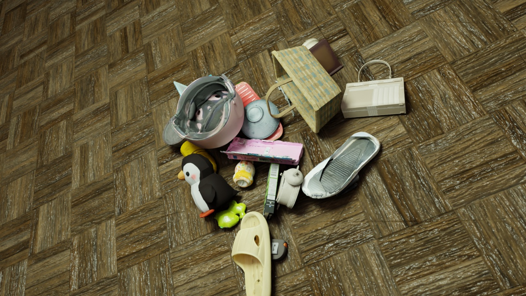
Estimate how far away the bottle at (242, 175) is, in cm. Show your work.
Edge pixels: (243, 160), (243, 187)
Physical span across the view ≈ 8.6 cm
Apparent span = 187 − 160 = 27 px
Focal length ≈ 380 px
Depth = focal length × physical span / apparent span = 380 × 8.6 / 27 = 121.0 cm
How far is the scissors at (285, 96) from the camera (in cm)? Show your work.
Edge pixels: (288, 80), (294, 116)
Physical span across the view ≈ 12.4 cm
Apparent span = √((294 − 288)² + (116 − 80)²) = 36 px
Depth = focal length × physical span / apparent span = 380 × 12.4 / 36 = 130.9 cm
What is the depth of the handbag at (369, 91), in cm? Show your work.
Edge pixels: (341, 103), (405, 103)
Physical span across the view ≈ 19.4 cm
Apparent span = 405 − 341 = 64 px
Depth = focal length × physical span / apparent span = 380 × 19.4 / 64 = 115.2 cm
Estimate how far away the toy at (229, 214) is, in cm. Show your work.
Edge pixels: (218, 225), (245, 204)
Physical span across the view ≈ 10.4 cm
Apparent span = √((245 − 218)² + (225 − 204)²) = 34 px
Depth = focal length × physical span / apparent span = 380 × 10.4 / 34 = 116.2 cm
